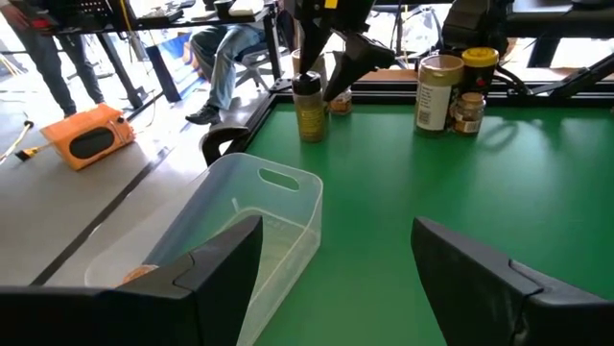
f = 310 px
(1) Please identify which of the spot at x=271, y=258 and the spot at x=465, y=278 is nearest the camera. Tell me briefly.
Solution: The spot at x=465, y=278 is in front.
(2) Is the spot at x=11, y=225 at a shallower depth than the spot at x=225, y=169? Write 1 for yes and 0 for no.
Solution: 0
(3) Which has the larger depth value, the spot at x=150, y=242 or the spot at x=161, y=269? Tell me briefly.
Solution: Looks like the spot at x=150, y=242.
